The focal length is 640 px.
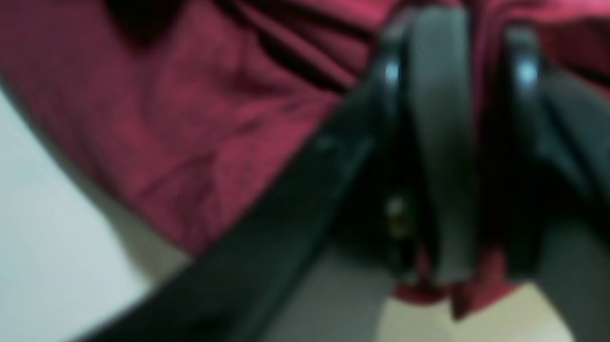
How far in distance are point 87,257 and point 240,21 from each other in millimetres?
101

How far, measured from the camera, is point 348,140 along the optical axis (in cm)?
9.0

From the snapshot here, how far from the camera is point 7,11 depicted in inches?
10.13

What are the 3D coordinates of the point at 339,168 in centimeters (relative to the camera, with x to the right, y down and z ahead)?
(0.5, 0.0, 8.5)

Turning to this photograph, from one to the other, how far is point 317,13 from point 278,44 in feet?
0.055

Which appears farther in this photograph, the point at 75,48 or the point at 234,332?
the point at 75,48

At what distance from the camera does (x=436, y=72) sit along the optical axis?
0.325ft

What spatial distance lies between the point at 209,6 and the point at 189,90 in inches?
1.16

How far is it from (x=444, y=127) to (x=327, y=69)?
0.368ft

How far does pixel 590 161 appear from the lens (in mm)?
75

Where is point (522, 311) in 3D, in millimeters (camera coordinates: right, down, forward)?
(79, 52, 230)

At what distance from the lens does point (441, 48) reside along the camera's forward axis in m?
0.101

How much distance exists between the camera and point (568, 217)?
0.267 ft

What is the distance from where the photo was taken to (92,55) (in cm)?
24.9

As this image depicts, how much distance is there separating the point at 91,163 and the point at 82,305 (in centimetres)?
5.0

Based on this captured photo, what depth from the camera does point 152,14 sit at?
241 mm

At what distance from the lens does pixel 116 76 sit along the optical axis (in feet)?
0.810

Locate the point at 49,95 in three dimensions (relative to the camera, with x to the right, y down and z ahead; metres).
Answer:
(-0.085, -0.028, 0.253)

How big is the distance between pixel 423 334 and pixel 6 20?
18.6cm
